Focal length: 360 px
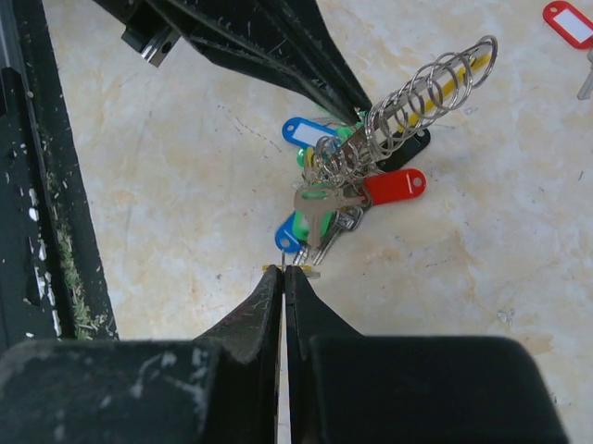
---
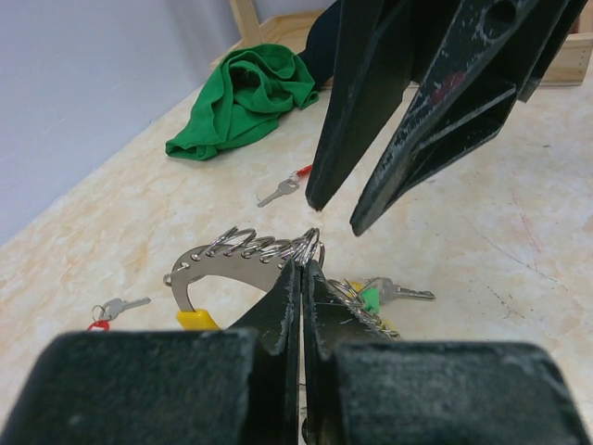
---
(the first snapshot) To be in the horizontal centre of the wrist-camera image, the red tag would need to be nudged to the left.
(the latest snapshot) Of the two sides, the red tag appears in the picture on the left.
